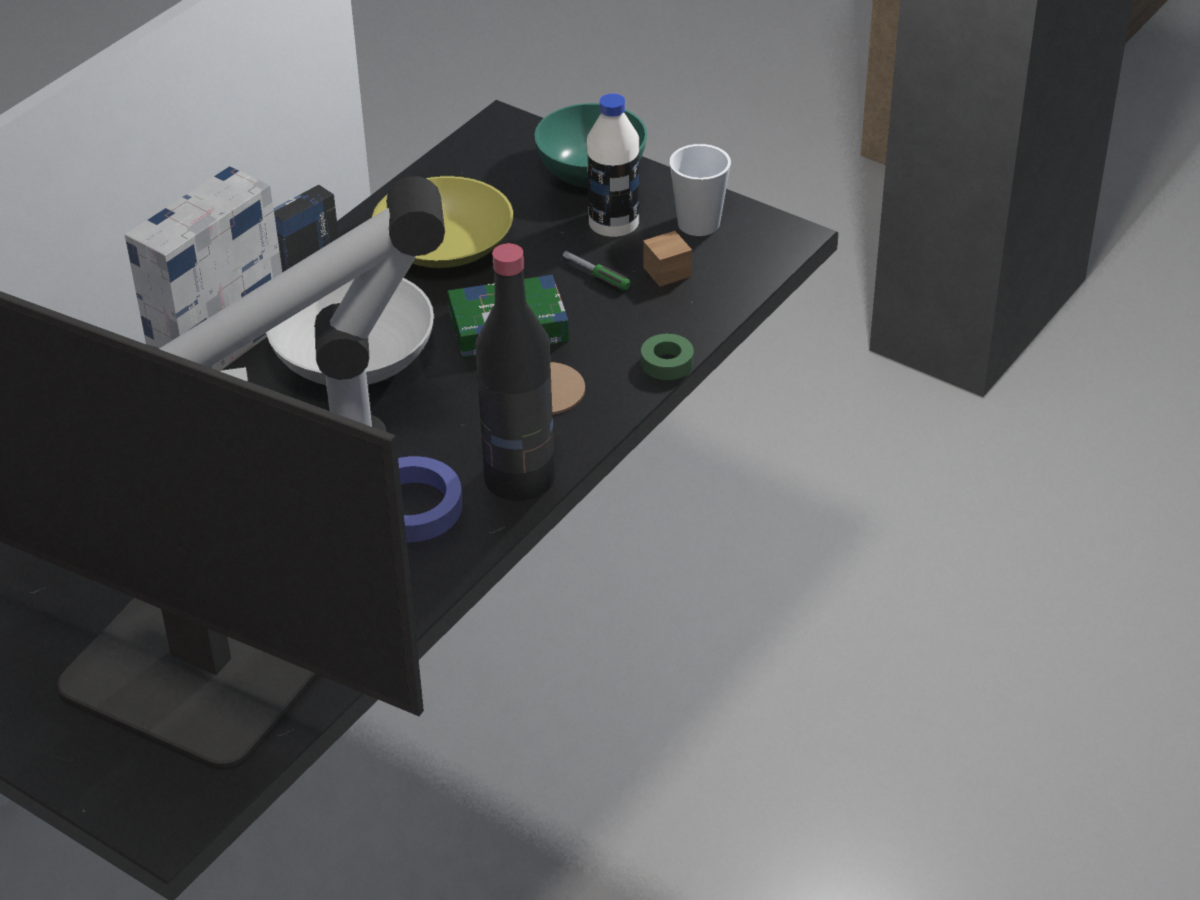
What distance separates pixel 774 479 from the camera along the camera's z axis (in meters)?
3.510

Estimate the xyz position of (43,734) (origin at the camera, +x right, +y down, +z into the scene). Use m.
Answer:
(-0.534, 0.273, 2.118)

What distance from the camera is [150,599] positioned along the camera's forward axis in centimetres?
211.3

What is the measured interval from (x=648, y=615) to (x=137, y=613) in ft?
3.944

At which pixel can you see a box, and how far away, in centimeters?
[203, 256], 241.0 centimeters

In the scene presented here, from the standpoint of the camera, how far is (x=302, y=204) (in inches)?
102.83

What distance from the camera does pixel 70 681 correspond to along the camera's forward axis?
2155mm

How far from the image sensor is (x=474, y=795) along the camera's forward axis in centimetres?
304.5

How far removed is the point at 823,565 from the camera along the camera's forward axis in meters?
3.366

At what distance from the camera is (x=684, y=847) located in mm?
2974

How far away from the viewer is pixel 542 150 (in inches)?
107.51

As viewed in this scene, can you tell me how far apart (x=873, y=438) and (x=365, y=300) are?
4.940ft

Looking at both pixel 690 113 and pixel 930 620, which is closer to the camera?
pixel 930 620

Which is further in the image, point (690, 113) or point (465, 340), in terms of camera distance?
point (690, 113)

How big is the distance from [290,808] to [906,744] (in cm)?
86.2

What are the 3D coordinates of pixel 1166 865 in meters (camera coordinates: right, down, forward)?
(0.754, 0.553, 2.941)

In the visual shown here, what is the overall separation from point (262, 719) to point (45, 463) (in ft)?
1.043

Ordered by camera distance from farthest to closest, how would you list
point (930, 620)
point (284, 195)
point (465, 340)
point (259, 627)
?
1. point (930, 620)
2. point (284, 195)
3. point (465, 340)
4. point (259, 627)

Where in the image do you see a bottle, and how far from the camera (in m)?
(514, 388), 2.244 m
